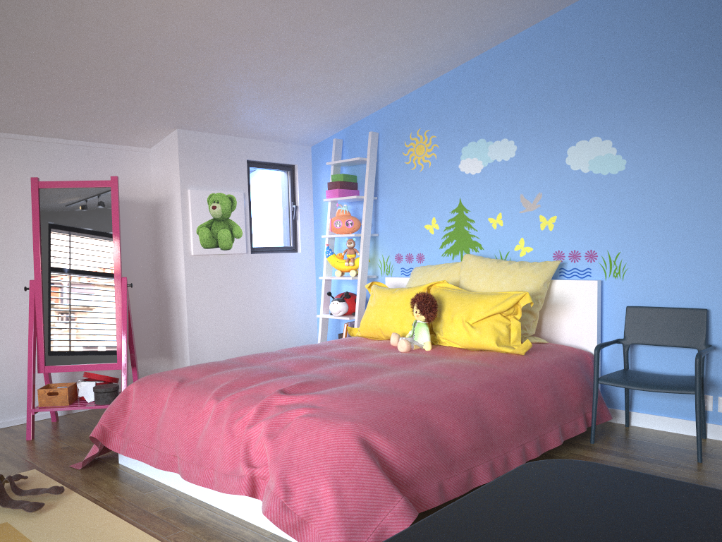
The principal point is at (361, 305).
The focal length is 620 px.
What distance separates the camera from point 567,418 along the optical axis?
10.0ft

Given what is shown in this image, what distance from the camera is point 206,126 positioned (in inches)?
166

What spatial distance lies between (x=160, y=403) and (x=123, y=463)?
49 centimetres

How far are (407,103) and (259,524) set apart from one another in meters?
3.08

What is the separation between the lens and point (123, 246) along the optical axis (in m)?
4.29

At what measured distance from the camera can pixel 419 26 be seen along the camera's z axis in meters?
3.41

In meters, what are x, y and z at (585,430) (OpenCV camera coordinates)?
(1.13, 0.63, 3.13)

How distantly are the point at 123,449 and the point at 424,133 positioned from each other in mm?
2774

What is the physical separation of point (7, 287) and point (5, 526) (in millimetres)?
1851

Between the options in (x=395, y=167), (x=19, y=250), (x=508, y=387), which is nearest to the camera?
(x=508, y=387)

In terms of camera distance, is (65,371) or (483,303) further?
(65,371)

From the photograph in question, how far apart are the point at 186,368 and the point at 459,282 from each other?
1.72 meters

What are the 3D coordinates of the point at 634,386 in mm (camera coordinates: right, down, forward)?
(1330, 394, 3038)

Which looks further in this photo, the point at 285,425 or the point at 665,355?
the point at 665,355

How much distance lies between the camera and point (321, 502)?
1.96 m

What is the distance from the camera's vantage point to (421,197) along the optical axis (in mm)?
4326

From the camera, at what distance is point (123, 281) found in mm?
3684

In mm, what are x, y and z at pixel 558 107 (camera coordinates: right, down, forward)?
(1143, -1142, 3608)

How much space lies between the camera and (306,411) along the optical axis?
7.43 ft

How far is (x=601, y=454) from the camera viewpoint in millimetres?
3018

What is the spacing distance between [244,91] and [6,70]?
50.0 inches

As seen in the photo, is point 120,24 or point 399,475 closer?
point 399,475

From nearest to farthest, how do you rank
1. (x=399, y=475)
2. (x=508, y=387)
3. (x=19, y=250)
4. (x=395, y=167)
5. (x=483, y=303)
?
(x=399, y=475) → (x=508, y=387) → (x=483, y=303) → (x=19, y=250) → (x=395, y=167)
